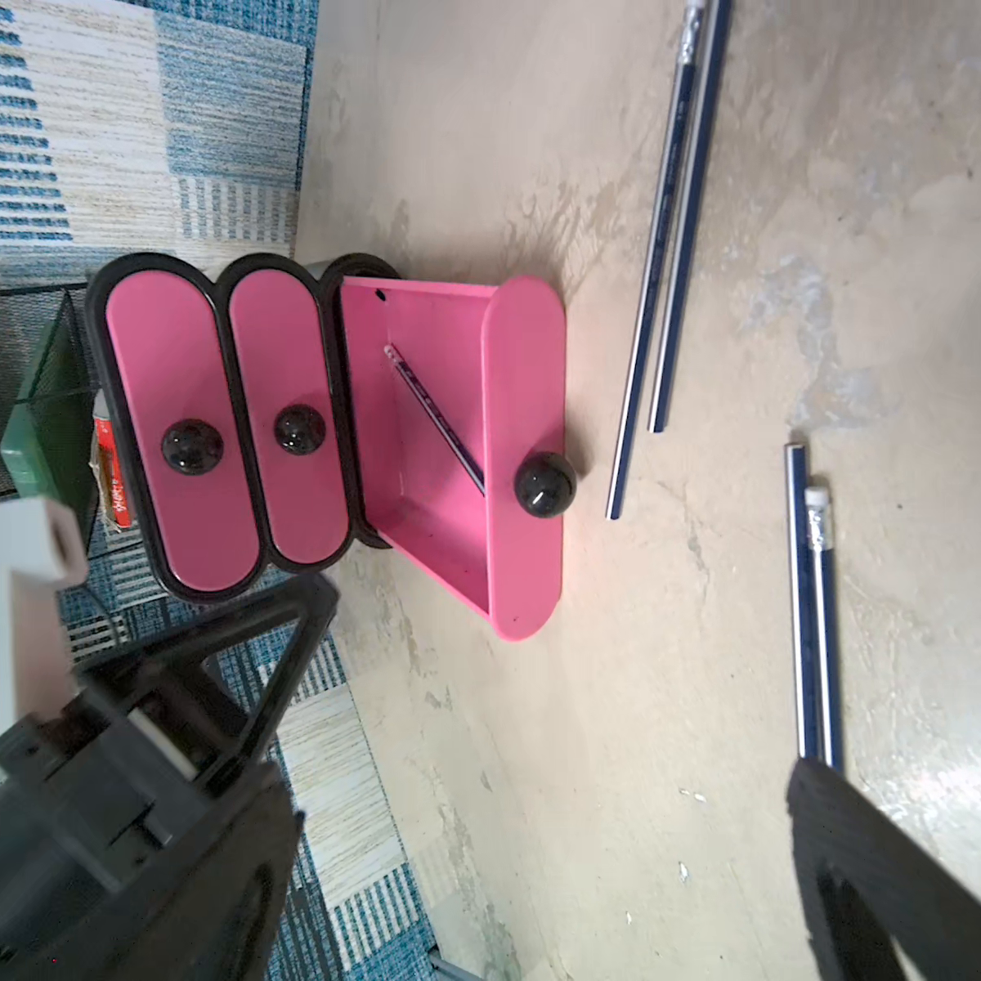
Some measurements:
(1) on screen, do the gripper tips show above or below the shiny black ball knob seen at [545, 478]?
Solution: below
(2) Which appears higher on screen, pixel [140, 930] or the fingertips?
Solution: the fingertips
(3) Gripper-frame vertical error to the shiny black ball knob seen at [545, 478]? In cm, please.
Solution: down: 3 cm
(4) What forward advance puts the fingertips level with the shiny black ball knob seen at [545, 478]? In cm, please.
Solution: around 17 cm
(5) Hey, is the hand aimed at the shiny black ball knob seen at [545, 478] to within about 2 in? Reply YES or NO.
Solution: YES
